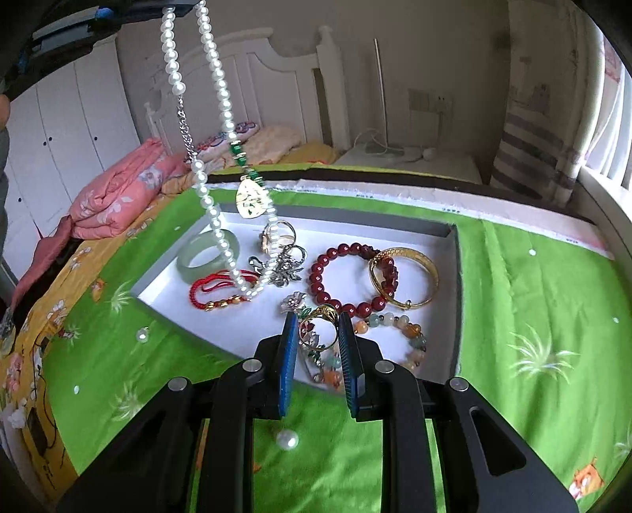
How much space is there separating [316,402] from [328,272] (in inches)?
4.58

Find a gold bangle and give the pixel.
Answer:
(407, 276)

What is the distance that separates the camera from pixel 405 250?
208 mm

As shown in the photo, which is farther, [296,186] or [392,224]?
[296,186]

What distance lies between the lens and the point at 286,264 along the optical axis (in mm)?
222

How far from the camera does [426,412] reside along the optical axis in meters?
0.06

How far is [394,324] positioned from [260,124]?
1.20 m

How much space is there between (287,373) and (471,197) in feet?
1.11

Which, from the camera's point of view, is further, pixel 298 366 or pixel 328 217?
pixel 328 217

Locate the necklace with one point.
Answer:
[215, 213]

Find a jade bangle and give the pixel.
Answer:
(205,256)

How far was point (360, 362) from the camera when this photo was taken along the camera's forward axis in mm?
82

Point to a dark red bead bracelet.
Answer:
[343, 280]

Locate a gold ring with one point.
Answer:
(320,329)

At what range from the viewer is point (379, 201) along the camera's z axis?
0.998ft

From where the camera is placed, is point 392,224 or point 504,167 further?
point 504,167

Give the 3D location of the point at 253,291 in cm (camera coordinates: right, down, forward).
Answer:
(-5.6, 2.7, 20.5)

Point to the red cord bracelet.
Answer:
[213, 285]

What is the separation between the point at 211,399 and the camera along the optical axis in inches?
2.59

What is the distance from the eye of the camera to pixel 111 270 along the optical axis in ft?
0.96

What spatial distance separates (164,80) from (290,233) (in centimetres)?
170.1

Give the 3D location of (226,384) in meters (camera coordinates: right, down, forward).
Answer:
(-0.029, 0.039, 0.065)

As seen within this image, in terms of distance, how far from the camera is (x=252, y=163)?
2.696 feet
